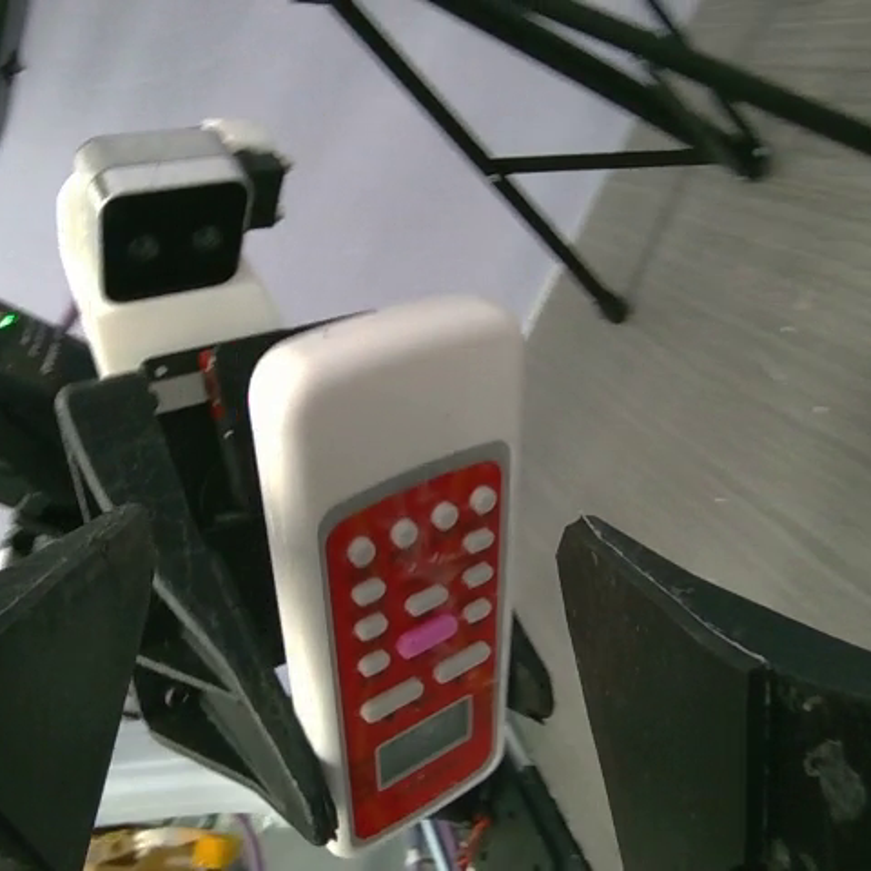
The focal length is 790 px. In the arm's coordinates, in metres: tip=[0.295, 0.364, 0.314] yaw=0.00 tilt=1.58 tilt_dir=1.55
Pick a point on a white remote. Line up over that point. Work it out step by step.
White remote: at (385, 394)
Where the gripper would land: right of the picture
Gap right in the picture ≈ 0.028 m (measured parallel to the ground, though from here the point appears left of the landing spot)
Gap up in the picture ≈ 0.007 m
Picture right, in the arm's axes = (cos(yaw), sin(yaw)) = (cos(0.00), sin(0.00)) = (1.000, 0.000)
Picture up, in the arm's axes = (-sin(yaw), cos(yaw)) = (0.000, 1.000)
Move = gap right * picture right + gap up * picture up = 0.028 * (1.000, 0.000) + 0.007 * (0.000, 1.000) = (0.028, 0.007) m
Goal = tip + move = (0.295, 0.364) + (0.028, 0.007) = (0.323, 0.371) m
Length of the move = sqrt(0.028^2 + 0.007^2) = 0.029 m
Lined up to begin with (within 0.02 m)? 0.029 >= 0.02, so no
